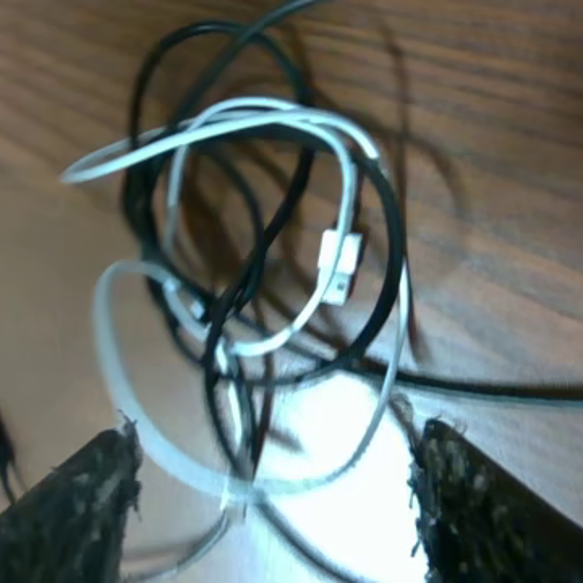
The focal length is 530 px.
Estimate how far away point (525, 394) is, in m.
0.172
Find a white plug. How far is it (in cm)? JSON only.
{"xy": [337, 256], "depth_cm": 18.9}
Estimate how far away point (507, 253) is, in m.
0.169
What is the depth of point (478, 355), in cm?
17.7
